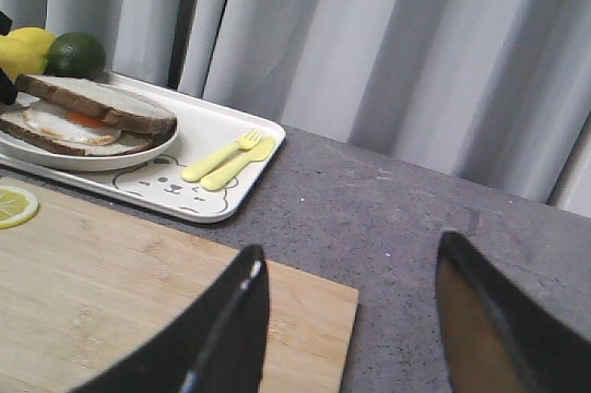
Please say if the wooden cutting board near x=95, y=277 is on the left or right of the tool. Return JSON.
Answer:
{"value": "left"}
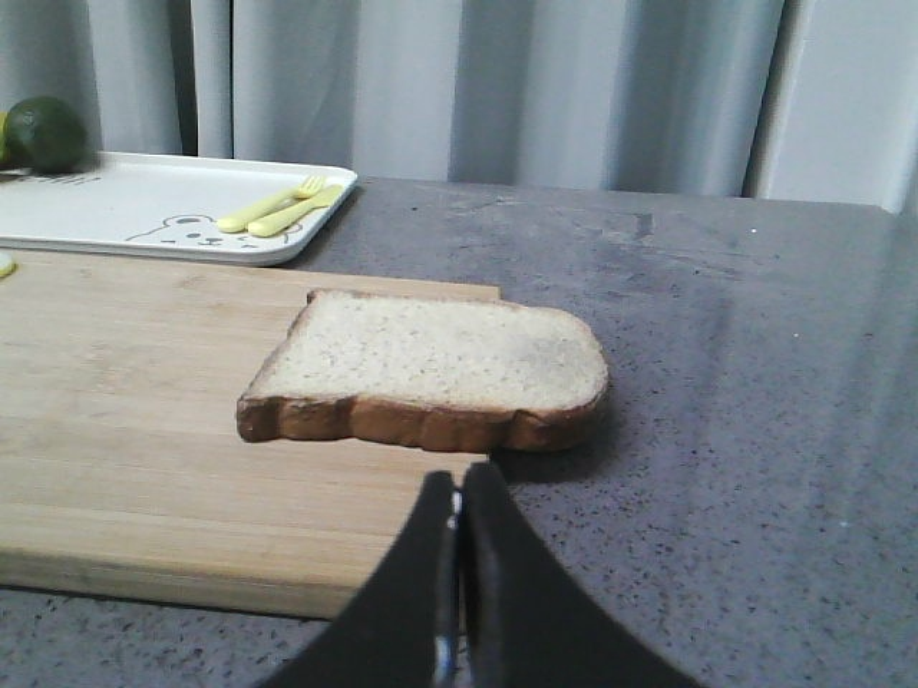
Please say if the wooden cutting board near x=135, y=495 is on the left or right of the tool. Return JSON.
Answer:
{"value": "left"}
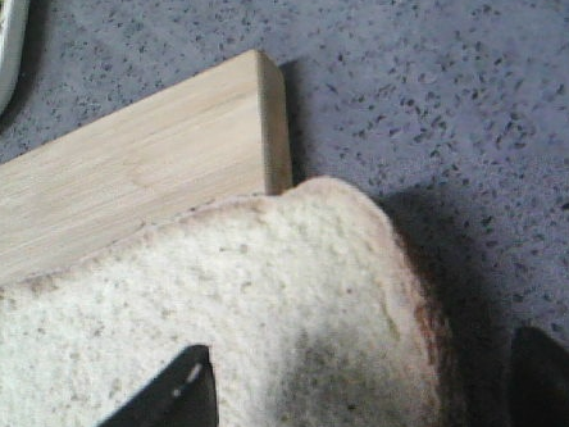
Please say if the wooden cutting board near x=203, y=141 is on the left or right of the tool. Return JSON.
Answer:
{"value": "left"}
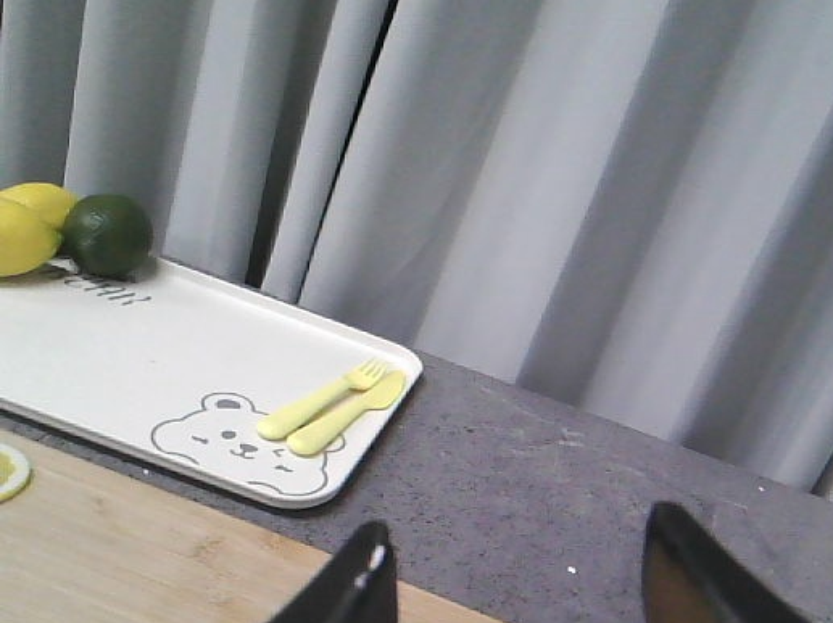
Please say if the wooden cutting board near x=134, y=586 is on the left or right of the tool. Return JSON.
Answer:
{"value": "left"}
